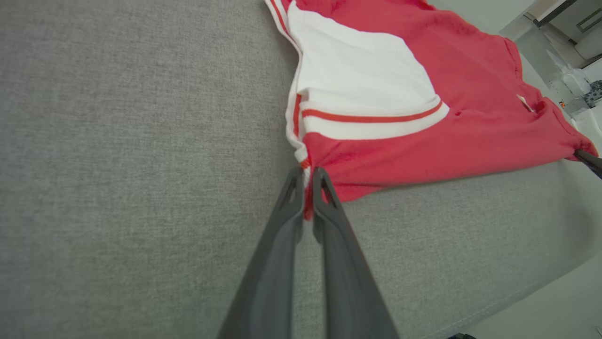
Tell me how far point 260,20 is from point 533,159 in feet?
1.031

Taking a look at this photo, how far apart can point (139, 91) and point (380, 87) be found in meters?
0.155

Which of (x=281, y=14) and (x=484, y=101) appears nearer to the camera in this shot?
(x=281, y=14)

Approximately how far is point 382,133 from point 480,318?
6.51 inches

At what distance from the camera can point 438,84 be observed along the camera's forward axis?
228 mm

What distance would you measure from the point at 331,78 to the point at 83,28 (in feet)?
0.485

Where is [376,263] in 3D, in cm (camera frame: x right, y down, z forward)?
(4.7, 6.4, 14.4)

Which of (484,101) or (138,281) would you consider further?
(484,101)

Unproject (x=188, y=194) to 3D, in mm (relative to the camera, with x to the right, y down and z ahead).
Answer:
(-56, 16, 114)

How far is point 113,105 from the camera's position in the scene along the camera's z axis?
0.113 m

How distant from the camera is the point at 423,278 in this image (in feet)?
0.511

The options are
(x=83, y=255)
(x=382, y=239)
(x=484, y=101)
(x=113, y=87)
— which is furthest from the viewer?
(x=484, y=101)

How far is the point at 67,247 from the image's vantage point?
3.59 inches

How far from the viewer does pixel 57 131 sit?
10.1cm

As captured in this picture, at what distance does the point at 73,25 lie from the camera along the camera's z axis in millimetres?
119

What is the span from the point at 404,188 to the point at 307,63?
11.2cm

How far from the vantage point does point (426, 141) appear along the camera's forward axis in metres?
0.179

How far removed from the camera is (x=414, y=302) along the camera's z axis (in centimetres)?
14.9

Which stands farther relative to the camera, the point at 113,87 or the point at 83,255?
the point at 113,87

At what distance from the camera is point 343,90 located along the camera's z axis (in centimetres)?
15.6

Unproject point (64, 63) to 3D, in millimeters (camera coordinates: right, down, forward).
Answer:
(-121, -51, 111)

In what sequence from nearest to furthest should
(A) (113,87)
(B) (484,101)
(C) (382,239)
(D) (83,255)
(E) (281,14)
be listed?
(D) (83,255)
(A) (113,87)
(C) (382,239)
(E) (281,14)
(B) (484,101)

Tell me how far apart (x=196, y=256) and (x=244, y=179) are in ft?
0.144
